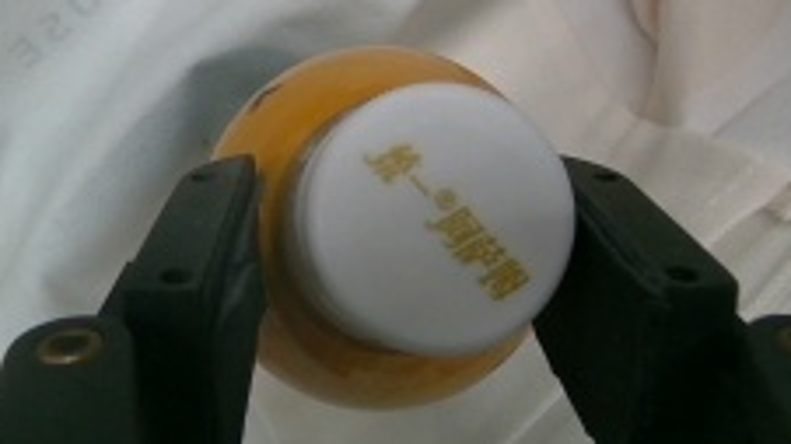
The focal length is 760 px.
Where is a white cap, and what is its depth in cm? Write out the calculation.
Position in the image: (432, 242)
Endpoints: (430, 85), (430, 354)
Span in pixels = 354 − 85 = 269 px
True span ≈ 3.1 cm
Depth = focal length × true span ÷ span in pixels = 760 × 3.1 ÷ 269 = 8.8 cm
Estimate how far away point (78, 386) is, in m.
0.063
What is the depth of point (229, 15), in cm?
18.8
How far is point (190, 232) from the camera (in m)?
0.084
